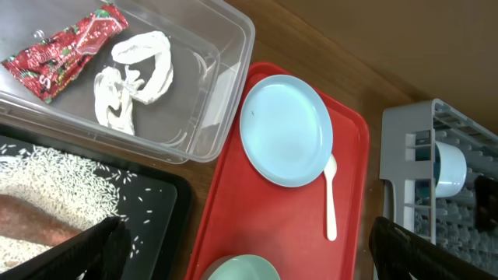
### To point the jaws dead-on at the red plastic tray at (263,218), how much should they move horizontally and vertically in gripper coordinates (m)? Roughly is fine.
Right 0.02 m / down 0.20 m

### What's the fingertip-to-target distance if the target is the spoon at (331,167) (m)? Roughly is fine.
Around 0.39 m

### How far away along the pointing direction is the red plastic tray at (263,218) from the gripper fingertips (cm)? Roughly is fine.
Around 22 cm

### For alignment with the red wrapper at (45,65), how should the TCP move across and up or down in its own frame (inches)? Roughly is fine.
Left 9 in / up 1 in

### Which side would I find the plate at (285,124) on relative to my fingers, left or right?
Right

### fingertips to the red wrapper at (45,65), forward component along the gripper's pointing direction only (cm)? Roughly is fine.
Around 21 cm

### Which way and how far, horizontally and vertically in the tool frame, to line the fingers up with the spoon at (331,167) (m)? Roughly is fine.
Right 0.15 m / down 0.17 m

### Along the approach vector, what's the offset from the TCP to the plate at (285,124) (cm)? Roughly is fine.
Around 33 cm

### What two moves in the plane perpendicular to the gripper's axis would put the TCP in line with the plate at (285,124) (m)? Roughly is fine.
Right 0.06 m / down 0.09 m

